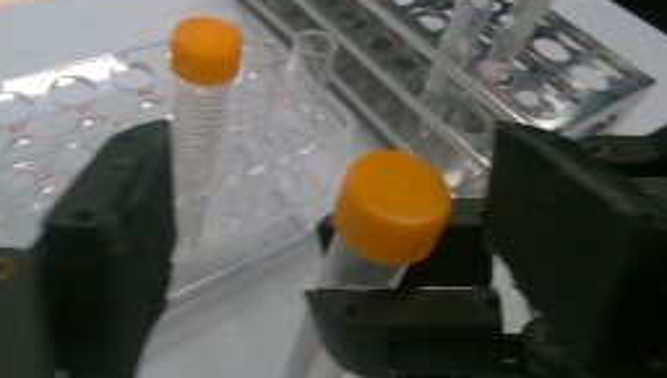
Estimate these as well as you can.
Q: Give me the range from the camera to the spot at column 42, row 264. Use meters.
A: 0.069 m
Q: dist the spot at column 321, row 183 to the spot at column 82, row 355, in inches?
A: 7.6 in
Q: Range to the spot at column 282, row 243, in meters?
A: 0.265 m
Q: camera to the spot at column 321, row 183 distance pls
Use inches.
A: 10.4 in
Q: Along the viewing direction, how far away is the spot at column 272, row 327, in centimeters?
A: 23.8 cm
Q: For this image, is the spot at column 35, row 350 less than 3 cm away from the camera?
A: no
